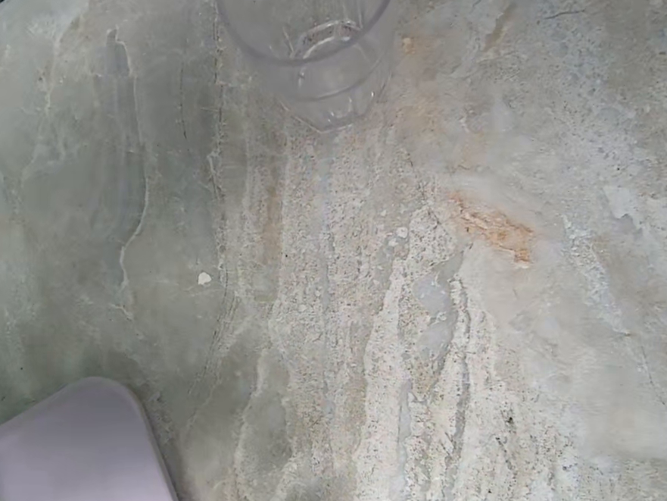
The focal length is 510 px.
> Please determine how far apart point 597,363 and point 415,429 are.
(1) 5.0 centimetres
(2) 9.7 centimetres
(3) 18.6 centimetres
(2) 9.7 centimetres
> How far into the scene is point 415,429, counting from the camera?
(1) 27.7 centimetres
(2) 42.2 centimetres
(1) 27.7 centimetres
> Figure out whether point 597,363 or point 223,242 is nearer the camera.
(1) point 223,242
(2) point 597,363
(2) point 597,363
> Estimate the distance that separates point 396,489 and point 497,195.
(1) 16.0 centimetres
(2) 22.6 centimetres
(1) 16.0 centimetres
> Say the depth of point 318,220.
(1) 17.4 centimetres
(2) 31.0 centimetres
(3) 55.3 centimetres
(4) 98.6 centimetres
(2) 31.0 centimetres
